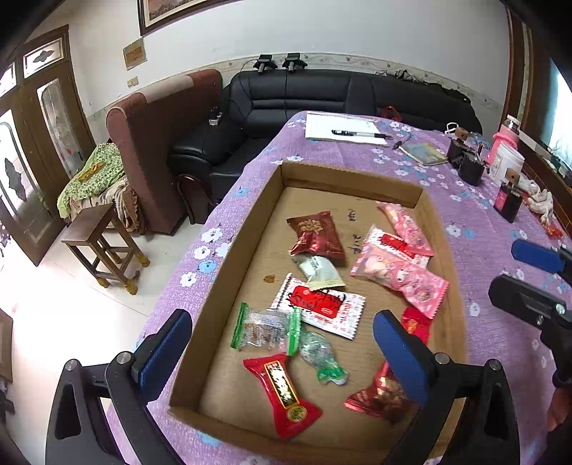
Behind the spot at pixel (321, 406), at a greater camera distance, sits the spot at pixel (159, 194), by 99.0 cm.
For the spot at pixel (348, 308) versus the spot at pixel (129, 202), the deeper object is the spot at pixel (129, 202).
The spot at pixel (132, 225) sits 125.4 cm from the camera.
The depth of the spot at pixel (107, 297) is 104.3 cm.
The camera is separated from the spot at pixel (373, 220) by 25.5 cm.
